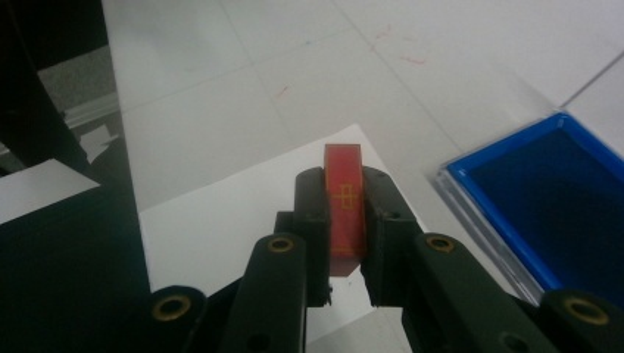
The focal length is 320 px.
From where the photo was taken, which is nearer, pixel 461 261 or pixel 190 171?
pixel 461 261

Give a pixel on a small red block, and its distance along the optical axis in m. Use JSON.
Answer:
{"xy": [343, 211], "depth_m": 0.089}

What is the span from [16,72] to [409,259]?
443 mm

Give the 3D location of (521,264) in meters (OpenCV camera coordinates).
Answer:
(0.100, 0.042, 0.151)

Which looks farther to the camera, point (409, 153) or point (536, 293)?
point (409, 153)

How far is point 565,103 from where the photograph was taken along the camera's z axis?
0.693 feet

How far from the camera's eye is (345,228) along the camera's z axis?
8.7cm

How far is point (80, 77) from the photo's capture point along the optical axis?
118.8 centimetres

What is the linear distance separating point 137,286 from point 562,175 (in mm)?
239

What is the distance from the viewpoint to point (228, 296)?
66 mm

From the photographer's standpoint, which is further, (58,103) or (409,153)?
(58,103)

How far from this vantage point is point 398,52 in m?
0.249

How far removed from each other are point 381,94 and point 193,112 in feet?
0.451

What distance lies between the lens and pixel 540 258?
0.491 ft

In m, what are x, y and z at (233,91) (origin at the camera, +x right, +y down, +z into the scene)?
(-0.059, -0.064, 0.242)

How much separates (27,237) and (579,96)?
1.207 ft

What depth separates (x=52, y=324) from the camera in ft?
0.556

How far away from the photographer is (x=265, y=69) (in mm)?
250
